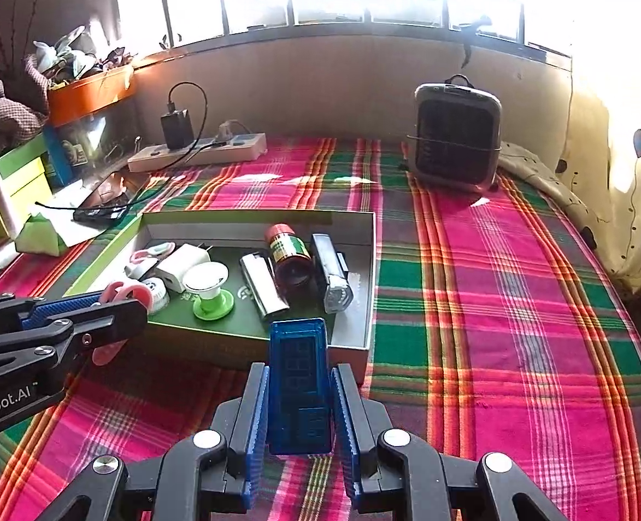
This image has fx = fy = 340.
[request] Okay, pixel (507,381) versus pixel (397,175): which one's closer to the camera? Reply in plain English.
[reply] That would be pixel (507,381).
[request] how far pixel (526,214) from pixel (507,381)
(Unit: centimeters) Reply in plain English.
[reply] Best guess: 26.1 cm.
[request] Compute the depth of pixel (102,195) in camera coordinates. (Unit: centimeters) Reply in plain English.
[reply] 41.0 cm, roughly.
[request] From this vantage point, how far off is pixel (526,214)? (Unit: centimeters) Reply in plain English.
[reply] Approximately 36.3 cm.
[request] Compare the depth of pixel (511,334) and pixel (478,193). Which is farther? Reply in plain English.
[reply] Farther: pixel (478,193)
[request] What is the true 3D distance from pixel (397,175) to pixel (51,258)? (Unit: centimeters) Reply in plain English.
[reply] About 47.6 cm apart.
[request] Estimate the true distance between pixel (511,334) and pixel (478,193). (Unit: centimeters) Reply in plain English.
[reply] I'd say 24.4 cm.
